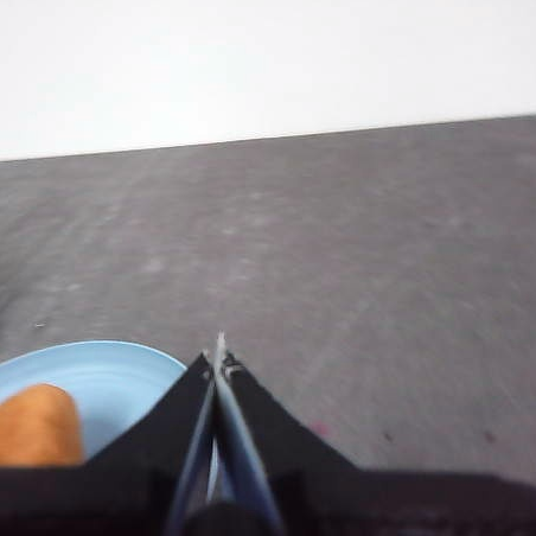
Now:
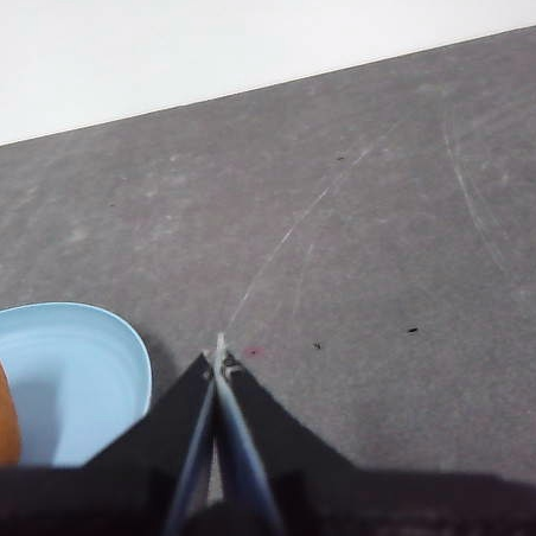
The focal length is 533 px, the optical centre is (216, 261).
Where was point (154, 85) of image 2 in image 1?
[243, 116]
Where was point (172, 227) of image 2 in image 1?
[247, 272]
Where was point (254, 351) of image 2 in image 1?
[321, 429]
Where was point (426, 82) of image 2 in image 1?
[527, 151]
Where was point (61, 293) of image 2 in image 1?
[133, 326]
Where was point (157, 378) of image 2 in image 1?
hidden
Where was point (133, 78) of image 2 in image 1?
[224, 107]
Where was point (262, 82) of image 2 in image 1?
[352, 125]
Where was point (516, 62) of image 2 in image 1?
out of view
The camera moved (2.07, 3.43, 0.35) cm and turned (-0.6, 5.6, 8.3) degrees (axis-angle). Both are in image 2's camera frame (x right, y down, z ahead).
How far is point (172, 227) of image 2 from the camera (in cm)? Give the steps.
Match in image 1: (247, 272)
Lens distortion: small
Corrected for the turn = (247, 272) rotated by (0.6, -5.6, -8.3) degrees = (196, 266)
Parallax in y = 266 − 227 = 39 px
Pixels from centre = 266 − 261 = 5 px
Depth = (focal length × move down − pixels from centre × move ahead) ÷ parallax = (533 × 3.43 − 5 × 0.35) ÷ 39 = (1828.19 − 1.75) ÷ 39 = 1826.44 ÷ 39 = 46.8 cm
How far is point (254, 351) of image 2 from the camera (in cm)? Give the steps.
Match in image 1: (321, 429)
Lens distortion: small
Corrected for the turn = (321, 429) rotated by (0.6, -5.6, -8.3) degrees = (290, 407)
Parallax in y = 407 − 351 = 56 px
Pixels from centre = 407 − 261 = 146 px
Depth = (focal length × move down − pixels from centre × move ahead) ÷ parallax = (533 × 3.43 − 146 × 0.35) ÷ 56 = (1828.19 − 51.1) ÷ 56 = 1777.09 ÷ 56 = 31.7 cm
